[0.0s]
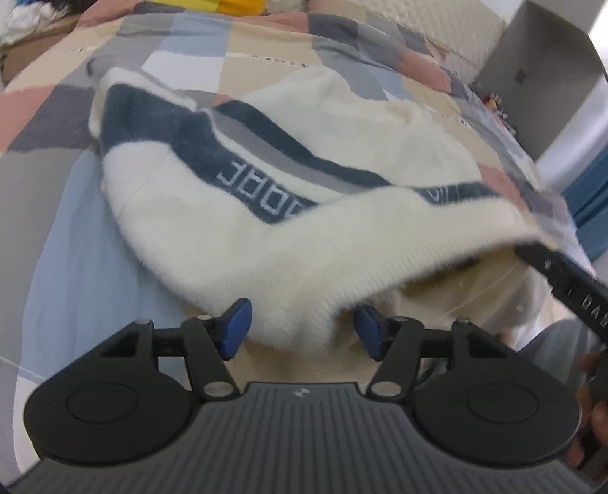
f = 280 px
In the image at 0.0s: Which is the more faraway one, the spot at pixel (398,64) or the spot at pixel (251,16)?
the spot at pixel (398,64)

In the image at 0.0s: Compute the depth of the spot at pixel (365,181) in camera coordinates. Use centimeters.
37.0 centimeters

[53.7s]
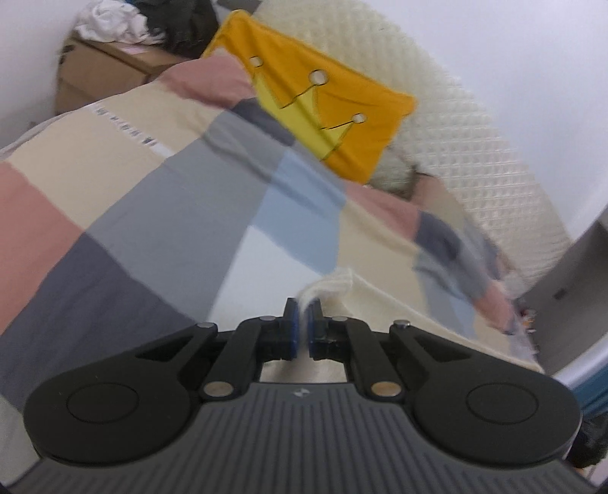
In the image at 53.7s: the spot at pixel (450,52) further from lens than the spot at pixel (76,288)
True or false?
true

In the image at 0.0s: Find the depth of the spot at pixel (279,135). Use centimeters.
34.5 centimeters

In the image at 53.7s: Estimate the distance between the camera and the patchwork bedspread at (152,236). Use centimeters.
28.8 centimeters

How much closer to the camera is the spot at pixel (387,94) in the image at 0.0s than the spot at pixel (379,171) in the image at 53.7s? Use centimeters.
28.8 centimeters

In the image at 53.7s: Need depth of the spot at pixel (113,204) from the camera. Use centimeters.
27.4 centimeters

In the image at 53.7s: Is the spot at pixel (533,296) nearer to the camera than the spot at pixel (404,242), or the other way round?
the spot at pixel (404,242)

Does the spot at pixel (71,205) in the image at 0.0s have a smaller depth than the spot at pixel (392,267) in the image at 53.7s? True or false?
true

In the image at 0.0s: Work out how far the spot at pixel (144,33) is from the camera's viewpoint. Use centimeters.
49.2 centimeters

